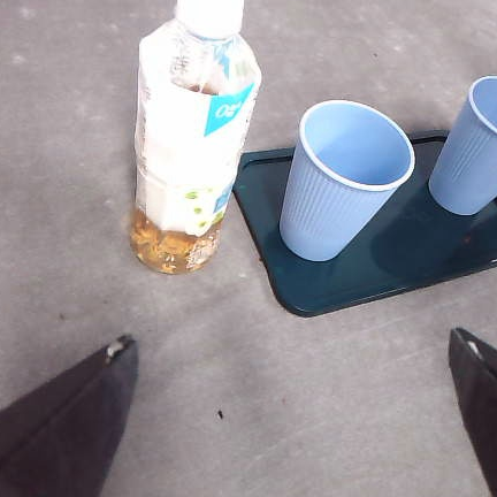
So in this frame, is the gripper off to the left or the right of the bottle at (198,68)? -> right
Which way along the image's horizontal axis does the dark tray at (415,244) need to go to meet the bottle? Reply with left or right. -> left
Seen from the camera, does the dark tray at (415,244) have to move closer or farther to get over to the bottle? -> closer
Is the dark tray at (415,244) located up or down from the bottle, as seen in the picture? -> down
